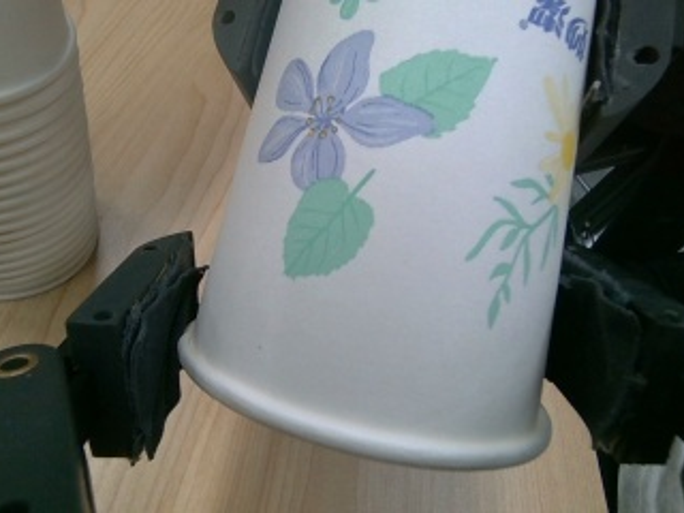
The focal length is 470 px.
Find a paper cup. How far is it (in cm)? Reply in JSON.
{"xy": [368, 334], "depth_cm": 6.5}
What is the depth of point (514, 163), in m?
0.066
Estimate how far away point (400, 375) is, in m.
0.064
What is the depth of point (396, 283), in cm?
6.5
